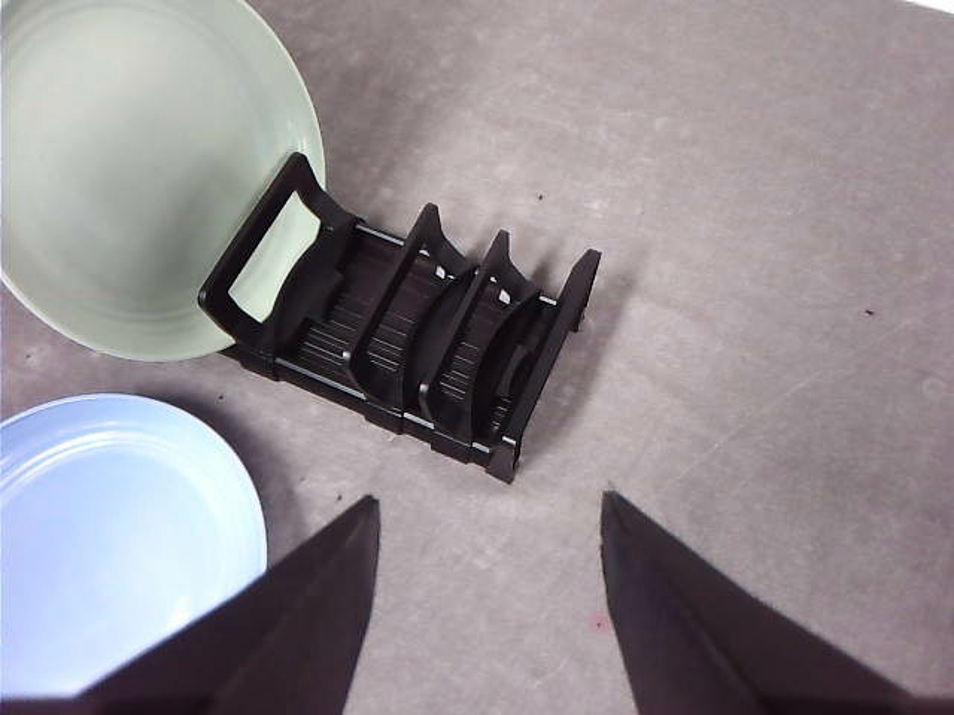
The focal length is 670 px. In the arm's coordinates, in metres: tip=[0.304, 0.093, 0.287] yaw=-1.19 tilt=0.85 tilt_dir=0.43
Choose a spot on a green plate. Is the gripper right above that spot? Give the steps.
Green plate: at (134, 164)
Where the gripper would land: (510, 640)
Offset right in the picture ≈ -0.190 m
Offset up in the picture ≈ 0.215 m
Picture right, in the arm's axes = (cos(yaw), sin(yaw)) = (cos(-1.19), sin(-1.19)) = (0.372, -0.928)
Picture up, in the arm's axes = (-sin(yaw), cos(yaw)) = (0.928, 0.372)
Move = offset right × picture right + offset up × picture up = -0.190 × (0.372, -0.928) + 0.215 × (0.928, 0.372) = (0.129, 0.256) m
New position = tip + move = (0.304, 0.093) + (0.129, 0.256) = (0.433, 0.349) m
Distance to move = √(0.129² + 0.256²) = 0.287 m
Lined up (within 0.02 m)? 0.287 ≥ 0.02, so no
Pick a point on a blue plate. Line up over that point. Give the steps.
Blue plate: at (103, 522)
Where the gripper would land: (510, 640)
Offset right in the picture ≈ -0.225 m
Offset up in the picture ≈ 0.059 m
Picture right, in the arm's axes = (cos(yaw), sin(yaw)) = (cos(-1.19), sin(-1.19)) = (0.372, -0.928)
Picture up, in the arm's axes = (-sin(yaw), cos(yaw)) = (0.928, 0.372)
Move = offset right × picture right + offset up × picture up = -0.225 × (0.372, -0.928) + 0.059 × (0.928, 0.372) = (-0.029, 0.231) m
New position = tip + move = (0.304, 0.093) + (-0.029, 0.231) = (0.275, 0.324) m
Distance to move = √((-0.029)² + 0.231²) = 0.233 m
Lined up to begin with (within 0.02 m)? 0.233 ≥ 0.02, so no
